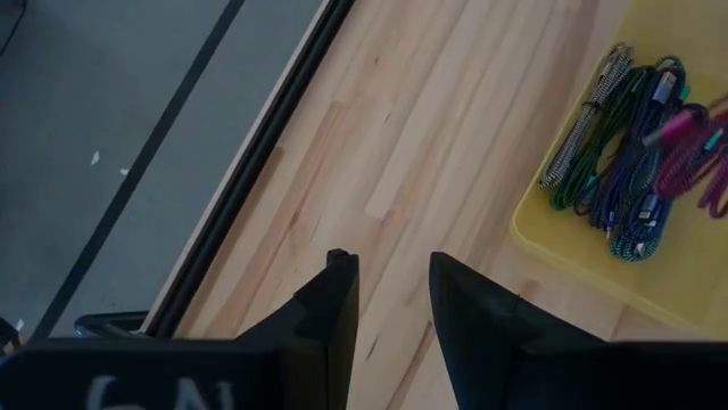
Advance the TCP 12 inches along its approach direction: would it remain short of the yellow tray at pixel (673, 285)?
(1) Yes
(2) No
2
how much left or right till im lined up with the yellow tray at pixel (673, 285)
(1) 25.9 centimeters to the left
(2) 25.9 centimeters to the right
2
